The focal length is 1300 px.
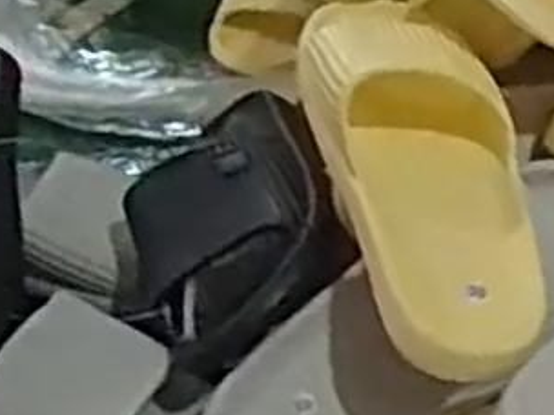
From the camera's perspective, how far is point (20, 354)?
0.697 metres

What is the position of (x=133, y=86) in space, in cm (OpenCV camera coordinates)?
(-10.4, -8.9, 95.7)

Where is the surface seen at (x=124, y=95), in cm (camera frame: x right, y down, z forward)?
(-11.1, -8.2, 95.8)

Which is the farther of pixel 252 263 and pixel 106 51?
pixel 106 51

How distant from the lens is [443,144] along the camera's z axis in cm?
66.9

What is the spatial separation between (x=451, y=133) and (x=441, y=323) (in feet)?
0.374

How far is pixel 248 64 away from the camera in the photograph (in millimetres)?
986

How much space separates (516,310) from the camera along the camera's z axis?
23.55 inches

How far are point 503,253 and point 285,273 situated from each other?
0.130m

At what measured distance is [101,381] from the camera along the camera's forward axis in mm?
691

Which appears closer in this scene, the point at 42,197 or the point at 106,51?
the point at 42,197

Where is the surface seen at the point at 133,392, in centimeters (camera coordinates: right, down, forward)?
(-7.3, 9.6, 68.8)

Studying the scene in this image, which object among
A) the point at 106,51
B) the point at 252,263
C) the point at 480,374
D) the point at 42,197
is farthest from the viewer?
the point at 106,51

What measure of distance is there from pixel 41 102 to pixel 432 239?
428 mm

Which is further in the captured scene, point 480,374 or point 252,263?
point 252,263

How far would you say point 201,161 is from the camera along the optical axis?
0.735m

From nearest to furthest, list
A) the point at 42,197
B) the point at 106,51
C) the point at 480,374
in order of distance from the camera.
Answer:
the point at 480,374 < the point at 42,197 < the point at 106,51

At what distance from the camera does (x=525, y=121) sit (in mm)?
734

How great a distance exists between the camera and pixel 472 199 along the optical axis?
0.636 m

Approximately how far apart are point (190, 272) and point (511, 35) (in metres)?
0.229

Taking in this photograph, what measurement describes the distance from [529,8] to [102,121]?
0.364 m

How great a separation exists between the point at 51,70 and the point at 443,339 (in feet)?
1.530

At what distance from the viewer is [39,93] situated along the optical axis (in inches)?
38.09
